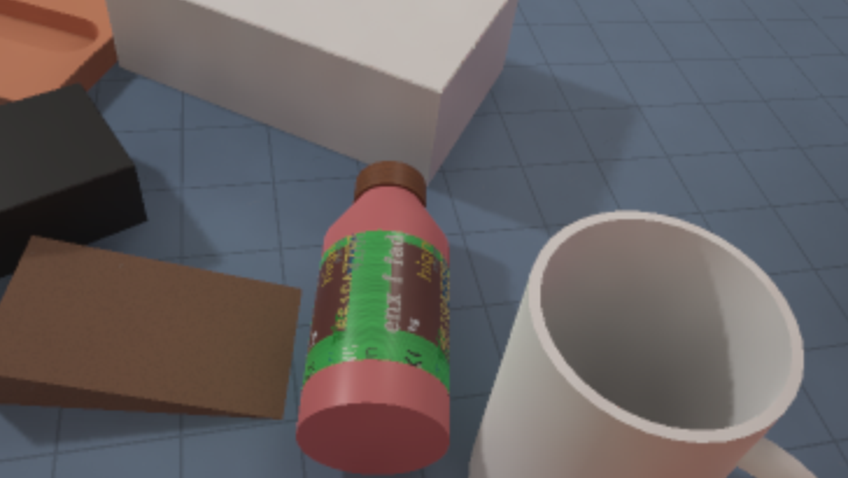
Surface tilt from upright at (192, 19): 0 deg
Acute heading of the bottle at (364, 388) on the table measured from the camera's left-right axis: 89 deg
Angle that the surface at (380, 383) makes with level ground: 1 deg
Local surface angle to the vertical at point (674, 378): 0 deg
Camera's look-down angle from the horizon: 49 deg
